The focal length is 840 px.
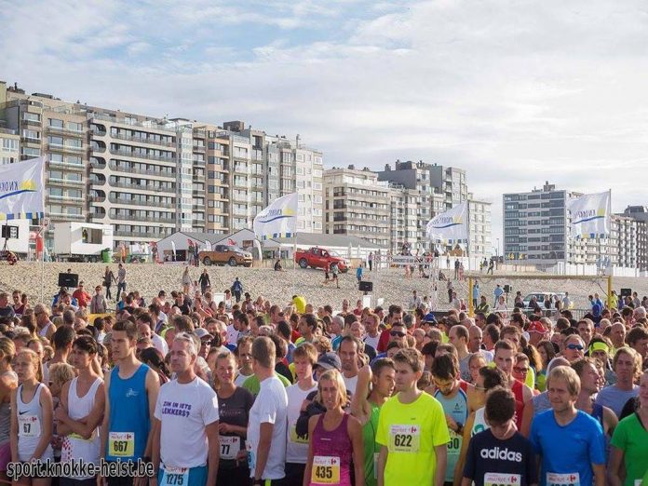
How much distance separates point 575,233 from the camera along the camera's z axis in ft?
119

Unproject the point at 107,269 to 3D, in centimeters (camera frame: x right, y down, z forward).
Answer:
(-1005, 123, 3903)

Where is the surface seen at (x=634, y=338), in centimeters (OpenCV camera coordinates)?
(354, 109, 958)

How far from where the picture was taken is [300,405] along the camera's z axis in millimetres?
6832

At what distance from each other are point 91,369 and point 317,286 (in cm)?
4444

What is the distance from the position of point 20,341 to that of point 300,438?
3.88 m

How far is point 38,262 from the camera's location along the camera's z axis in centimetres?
4384

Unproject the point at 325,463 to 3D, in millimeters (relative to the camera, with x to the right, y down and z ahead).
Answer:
(10, 1560, 5957)

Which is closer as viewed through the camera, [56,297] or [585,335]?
[585,335]

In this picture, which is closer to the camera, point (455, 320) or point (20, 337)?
point (20, 337)

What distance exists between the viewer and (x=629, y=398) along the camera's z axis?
6660 mm

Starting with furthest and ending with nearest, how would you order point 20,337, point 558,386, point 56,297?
point 56,297, point 20,337, point 558,386

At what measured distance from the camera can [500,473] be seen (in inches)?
213

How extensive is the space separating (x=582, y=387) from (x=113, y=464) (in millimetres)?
3741

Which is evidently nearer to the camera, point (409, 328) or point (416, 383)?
point (416, 383)

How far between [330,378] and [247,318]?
26.8 feet

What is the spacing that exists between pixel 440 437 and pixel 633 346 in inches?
182

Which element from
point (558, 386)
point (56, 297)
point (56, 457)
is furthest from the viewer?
point (56, 297)

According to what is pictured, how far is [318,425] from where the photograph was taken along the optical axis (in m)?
6.04

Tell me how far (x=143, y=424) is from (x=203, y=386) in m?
0.71

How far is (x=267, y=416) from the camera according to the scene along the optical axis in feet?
21.0

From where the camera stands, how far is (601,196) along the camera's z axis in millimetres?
35156

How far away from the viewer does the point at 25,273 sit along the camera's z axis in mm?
41062
